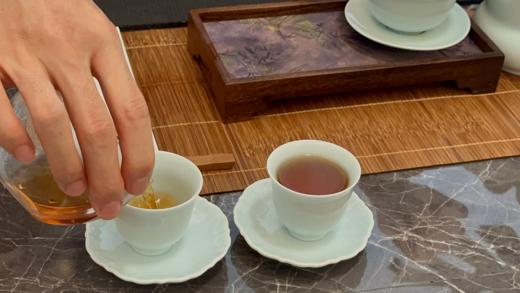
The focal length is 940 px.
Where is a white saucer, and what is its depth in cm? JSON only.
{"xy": [170, 262], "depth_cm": 70.6}
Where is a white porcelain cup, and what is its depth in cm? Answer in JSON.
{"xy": [167, 219], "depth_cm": 68.1}
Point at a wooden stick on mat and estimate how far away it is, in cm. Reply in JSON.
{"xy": [213, 161], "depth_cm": 82.5}
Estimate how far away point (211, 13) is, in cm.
98.6
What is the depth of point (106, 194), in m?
0.557
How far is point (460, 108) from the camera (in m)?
0.947
